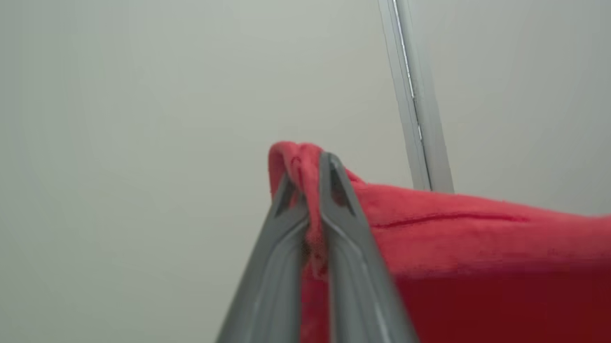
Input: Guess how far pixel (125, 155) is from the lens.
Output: 22.4 inches.
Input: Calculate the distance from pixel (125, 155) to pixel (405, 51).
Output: 20.3 inches.
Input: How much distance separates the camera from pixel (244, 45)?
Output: 22.8 inches.
